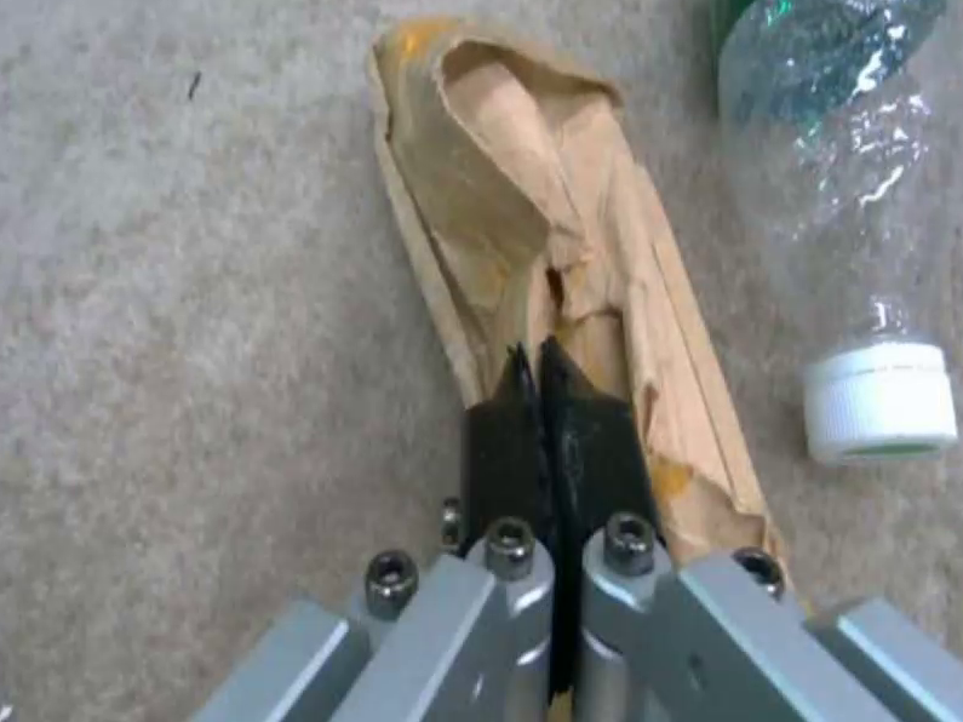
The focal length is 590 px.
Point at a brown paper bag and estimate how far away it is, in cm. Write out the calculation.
Position in the image: (536, 230)
Edge pixels: (442, 343), (681, 259)
Span in the image = √((681 - 442)² + (343 - 259)²) = 253 px
True span ≈ 6.3 cm
Depth = focal length × true span / span in the image = 590 × 6.3 / 253 = 14.7 cm
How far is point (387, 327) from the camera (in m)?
0.181
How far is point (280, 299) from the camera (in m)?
0.184
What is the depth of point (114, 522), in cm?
16.4
